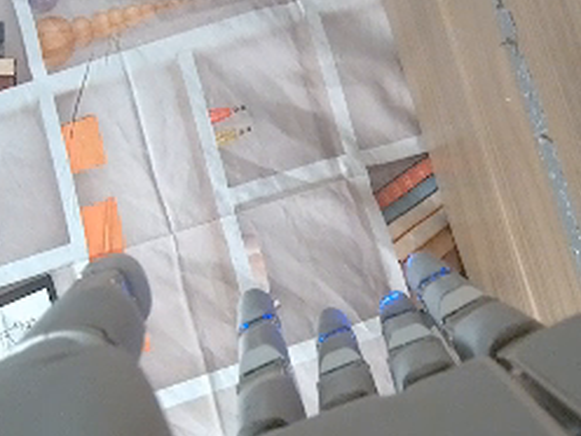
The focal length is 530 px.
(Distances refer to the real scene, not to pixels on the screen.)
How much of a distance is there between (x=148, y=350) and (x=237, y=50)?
12.63 inches

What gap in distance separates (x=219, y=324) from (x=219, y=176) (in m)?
0.148

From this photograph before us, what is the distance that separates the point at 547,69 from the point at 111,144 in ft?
1.518

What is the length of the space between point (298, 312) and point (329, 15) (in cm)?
31.6

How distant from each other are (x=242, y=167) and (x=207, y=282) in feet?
0.400

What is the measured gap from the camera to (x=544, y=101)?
30.4 cm

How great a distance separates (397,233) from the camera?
0.556 meters

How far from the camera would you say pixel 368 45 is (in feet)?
2.012

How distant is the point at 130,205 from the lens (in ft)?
1.927

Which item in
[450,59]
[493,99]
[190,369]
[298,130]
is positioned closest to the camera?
[493,99]

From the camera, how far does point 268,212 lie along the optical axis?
0.571 m

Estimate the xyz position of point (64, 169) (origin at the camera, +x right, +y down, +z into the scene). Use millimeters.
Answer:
(-245, -45, 605)

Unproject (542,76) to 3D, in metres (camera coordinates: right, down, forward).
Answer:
(0.146, -0.074, 0.301)

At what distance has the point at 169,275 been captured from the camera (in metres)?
0.562

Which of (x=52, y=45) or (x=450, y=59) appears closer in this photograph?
(x=450, y=59)

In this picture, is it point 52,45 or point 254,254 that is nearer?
point 254,254

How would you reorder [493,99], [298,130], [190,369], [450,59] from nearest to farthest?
[493,99] < [450,59] < [190,369] < [298,130]

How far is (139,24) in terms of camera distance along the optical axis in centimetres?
63.9

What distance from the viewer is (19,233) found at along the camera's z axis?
592mm

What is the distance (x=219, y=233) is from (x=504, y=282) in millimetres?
294

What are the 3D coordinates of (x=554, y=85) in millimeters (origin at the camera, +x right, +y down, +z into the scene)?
(148, -67, 291)

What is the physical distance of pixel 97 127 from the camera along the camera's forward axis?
0.614m

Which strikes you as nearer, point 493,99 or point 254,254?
point 493,99
